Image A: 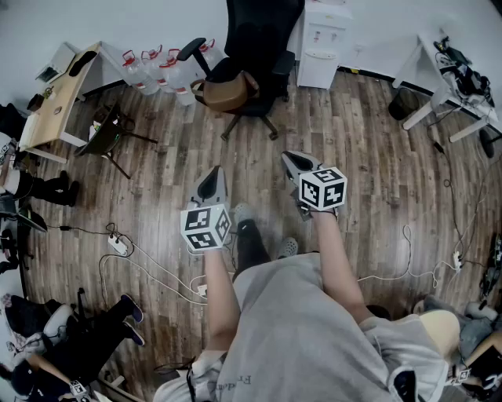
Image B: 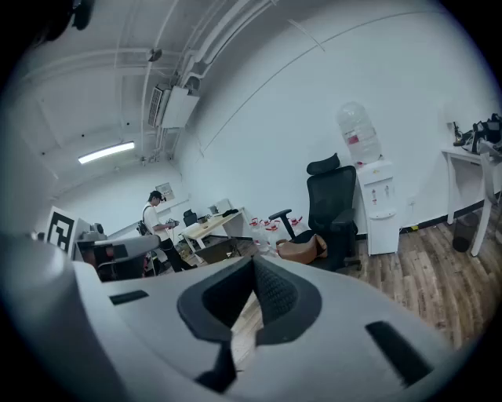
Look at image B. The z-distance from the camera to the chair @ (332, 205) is 93.7 cm.
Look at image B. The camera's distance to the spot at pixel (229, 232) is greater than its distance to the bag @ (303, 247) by 206.1 cm.
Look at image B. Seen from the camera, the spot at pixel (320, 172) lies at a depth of 104.3 cm.
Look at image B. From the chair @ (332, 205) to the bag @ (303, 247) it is 50.8 cm.
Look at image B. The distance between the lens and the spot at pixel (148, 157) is 271.5 cm.
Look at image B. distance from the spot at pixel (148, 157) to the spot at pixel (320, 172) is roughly 416.1 cm
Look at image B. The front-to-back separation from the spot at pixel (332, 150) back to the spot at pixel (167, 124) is 81.8 cm.
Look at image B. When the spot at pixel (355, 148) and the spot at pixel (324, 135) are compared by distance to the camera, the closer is the spot at pixel (355, 148).
